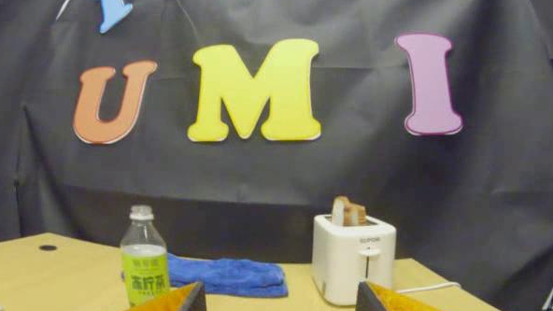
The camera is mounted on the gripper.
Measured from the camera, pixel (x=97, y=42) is 90.4 centimetres away.
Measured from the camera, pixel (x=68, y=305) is 36.9 centimetres away.
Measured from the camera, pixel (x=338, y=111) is 72.1 centimetres away.
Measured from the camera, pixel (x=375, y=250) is 44.8 centimetres away.
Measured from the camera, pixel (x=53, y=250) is 64.6 centimetres away.
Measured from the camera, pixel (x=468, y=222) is 61.8 centimetres away.
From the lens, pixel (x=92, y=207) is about 79.4 centimetres away.
